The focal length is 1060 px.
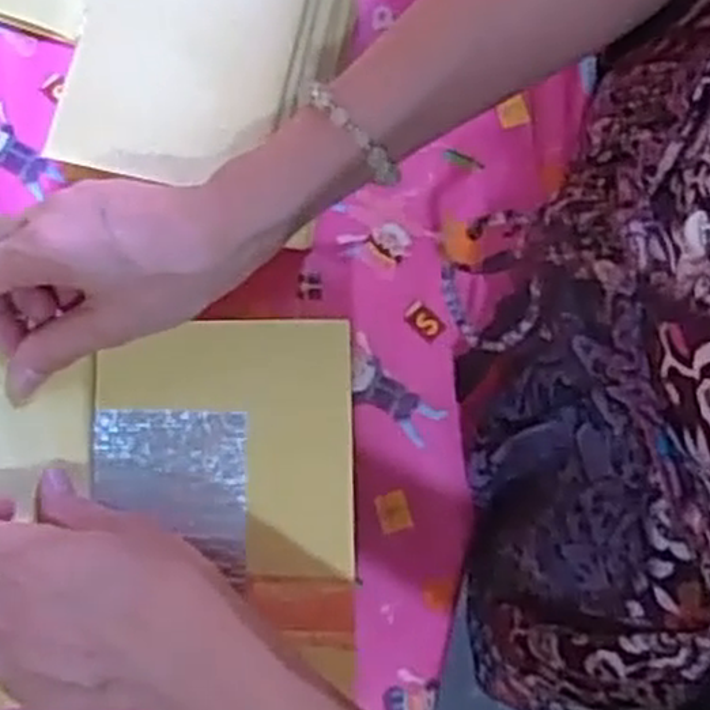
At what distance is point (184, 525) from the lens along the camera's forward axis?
18.83 inches

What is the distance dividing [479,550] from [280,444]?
135mm

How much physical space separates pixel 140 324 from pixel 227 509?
0.313 ft

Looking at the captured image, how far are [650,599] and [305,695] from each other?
151 mm

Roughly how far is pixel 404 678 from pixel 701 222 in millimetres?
365

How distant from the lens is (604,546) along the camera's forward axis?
0.466 metres

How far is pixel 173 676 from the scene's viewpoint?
0.390 metres

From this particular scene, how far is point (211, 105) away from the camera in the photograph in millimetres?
531

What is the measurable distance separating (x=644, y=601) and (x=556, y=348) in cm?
10.5

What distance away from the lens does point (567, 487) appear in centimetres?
48.2

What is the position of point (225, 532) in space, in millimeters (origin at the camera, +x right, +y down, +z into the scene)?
(-58, 77, 478)

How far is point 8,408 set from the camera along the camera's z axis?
0.464 m

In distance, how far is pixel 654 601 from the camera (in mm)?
450

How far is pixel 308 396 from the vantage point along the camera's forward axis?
0.616 meters

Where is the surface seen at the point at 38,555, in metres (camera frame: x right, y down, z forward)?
(-0.120, 0.075, 0.405)

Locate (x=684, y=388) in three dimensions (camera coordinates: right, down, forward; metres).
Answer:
(0.092, 0.008, 0.311)

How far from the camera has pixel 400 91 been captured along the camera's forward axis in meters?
0.398

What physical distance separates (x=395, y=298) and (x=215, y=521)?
0.202 metres
